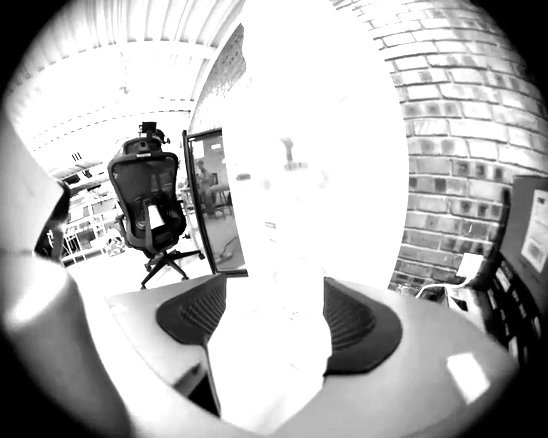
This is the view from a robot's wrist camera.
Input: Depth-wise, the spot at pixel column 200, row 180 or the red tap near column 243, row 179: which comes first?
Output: red tap near column 243, row 179
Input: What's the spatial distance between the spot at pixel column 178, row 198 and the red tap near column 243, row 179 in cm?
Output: 120.0
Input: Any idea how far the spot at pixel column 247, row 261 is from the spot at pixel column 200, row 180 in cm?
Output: 67.4
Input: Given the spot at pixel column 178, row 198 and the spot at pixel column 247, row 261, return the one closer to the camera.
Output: spot at pixel column 247, row 261
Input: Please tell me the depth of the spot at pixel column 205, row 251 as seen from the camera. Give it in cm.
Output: 85.0
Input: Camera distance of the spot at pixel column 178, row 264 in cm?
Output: 113.3
